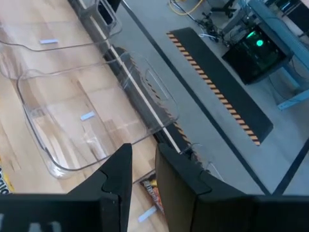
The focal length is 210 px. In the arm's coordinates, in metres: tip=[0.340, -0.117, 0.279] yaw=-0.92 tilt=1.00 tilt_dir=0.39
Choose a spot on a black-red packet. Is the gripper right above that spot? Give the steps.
Black-red packet: pixel (149, 190)
Spot straight below the gripper: (68, 221)
Gap right in the image ≈ 0.146 m
Gap up in the image ≈ 0.062 m
Image right, in the arm's axes = (cos(yaw), sin(yaw)) = (cos(-0.92), sin(-0.92)) = (0.606, -0.796)
Image up, in the arm's axes = (-sin(yaw), cos(yaw)) = (0.796, 0.606)
Move = gap right * image right + gap up * image up = 0.146 * (0.606, -0.796) + 0.062 * (0.796, 0.606) = (0.138, -0.079) m
New position = tip + move = (0.340, -0.117) + (0.138, -0.079) = (0.478, -0.196) m
Distance to move = sqrt(0.138^2 + (-0.079)^2) = 0.159 m
Lined up (within 0.02 m)? 0.159 >= 0.02, so no
